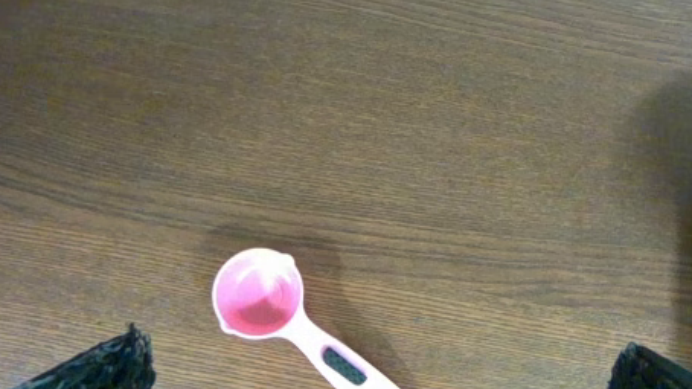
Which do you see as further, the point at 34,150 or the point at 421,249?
the point at 34,150

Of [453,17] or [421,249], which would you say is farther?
[453,17]

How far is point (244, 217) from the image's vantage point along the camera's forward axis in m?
0.296

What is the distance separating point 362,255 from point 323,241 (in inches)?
0.93

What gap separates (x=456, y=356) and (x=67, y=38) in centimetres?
31.3

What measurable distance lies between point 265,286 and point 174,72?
0.495ft

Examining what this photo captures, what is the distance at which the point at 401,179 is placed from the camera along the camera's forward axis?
0.300m

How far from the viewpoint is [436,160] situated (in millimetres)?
303

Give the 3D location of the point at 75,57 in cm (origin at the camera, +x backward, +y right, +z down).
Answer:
(-33.0, -17.2, -8.8)

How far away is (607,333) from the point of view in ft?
0.883

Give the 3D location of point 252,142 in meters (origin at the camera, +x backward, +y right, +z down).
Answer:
(-0.310, -0.057, -0.032)

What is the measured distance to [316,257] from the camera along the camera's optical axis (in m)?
0.288

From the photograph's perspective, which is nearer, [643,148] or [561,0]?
[643,148]

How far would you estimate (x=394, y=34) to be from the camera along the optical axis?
0.330 meters

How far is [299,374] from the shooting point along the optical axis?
0.269 meters

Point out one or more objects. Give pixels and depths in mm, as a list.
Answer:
- small pink plastic measuring spoon (316, 354): 254 mm

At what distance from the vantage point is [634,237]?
0.285 m

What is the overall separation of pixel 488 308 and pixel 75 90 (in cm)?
28.5
